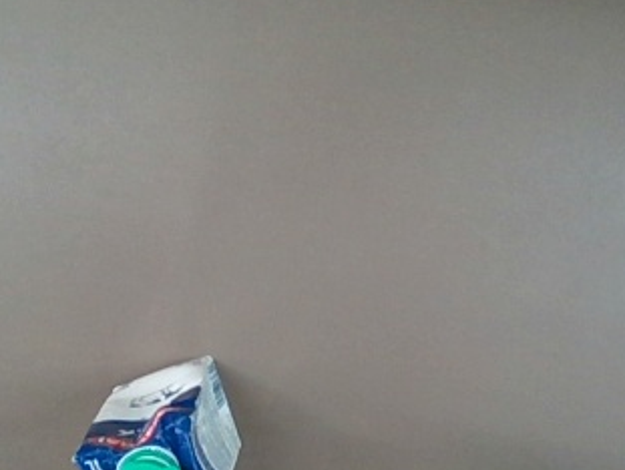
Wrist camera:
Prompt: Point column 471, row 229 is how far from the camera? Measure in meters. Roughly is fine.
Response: 0.56m

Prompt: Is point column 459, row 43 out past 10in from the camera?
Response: yes

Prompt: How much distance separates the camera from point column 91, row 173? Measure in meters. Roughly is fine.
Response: 0.54m

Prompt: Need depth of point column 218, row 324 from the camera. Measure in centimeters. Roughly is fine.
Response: 54cm

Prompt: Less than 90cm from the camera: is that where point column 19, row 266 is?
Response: yes

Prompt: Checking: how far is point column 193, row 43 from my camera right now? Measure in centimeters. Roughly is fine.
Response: 55cm

